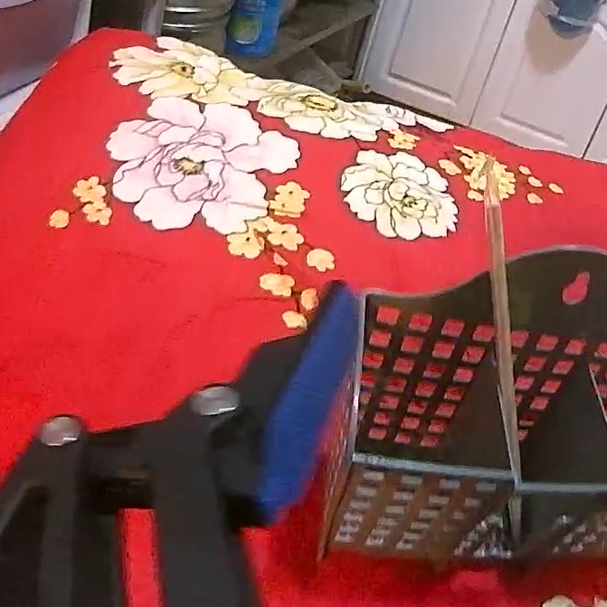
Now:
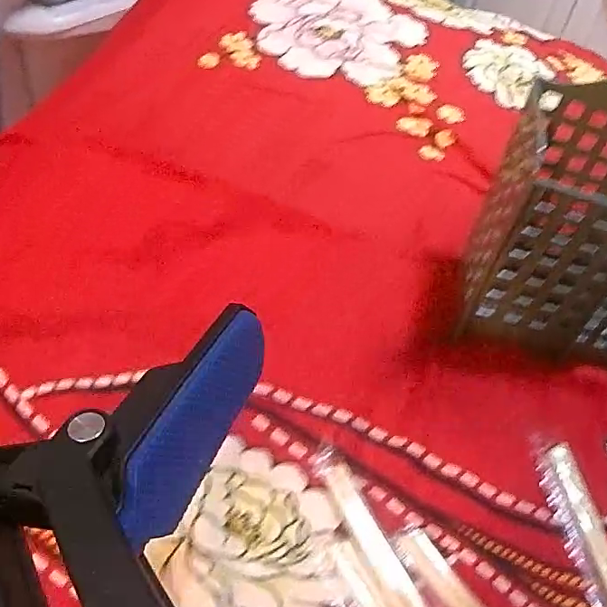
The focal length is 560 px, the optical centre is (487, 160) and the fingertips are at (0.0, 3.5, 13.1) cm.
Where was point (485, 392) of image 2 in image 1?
out of view
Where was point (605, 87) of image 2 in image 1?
[455, 295]
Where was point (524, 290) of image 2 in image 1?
[378, 526]
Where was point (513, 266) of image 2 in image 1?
[358, 512]
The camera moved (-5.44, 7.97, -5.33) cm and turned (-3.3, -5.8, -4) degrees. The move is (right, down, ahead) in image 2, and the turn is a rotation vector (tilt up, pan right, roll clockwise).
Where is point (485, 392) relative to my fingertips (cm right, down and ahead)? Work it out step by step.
Same point in image 1: out of view, so can't triangulate
Depth by eye: about 25.4 cm
Right of the camera: about -0.1 cm
Down from the camera: about 11.2 cm
From the fingertips = (right, down, depth) - fingertips = (-0.1, 11.2, 25.4) - (0.0, 3.5, 13.1) = (-0.1, 7.7, 12.3) cm
Between the fingers? no
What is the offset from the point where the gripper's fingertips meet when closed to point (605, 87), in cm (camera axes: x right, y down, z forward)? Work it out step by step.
Same point in image 1: (455, 295)
Lens distortion: small
Corrected for the turn = (455, 295) rotated by (3.3, 5.8, 4) degrees = (504, 261)
Parallax in y = 261 - 87 = 174 px
Pixels from centre = 261 - 160 = 101 px
Depth = (focal length * move down - pixels from centre * move ahead) / parallax = (560 * 7.97 - 101 * (-5.33)) / 174 = (4463.2 - (-538.33)) / 174 = 5001.53 / 174 = 28.7 cm
Right of the camera: about 6.2 cm
Down from the camera: about -3.8 cm
From the fingertips = (right, down, depth) - fingertips = (6.2, -3.8, 28.7) - (0.0, 3.5, 13.1) = (6.2, -7.3, 15.6) cm
Between the fingers? no
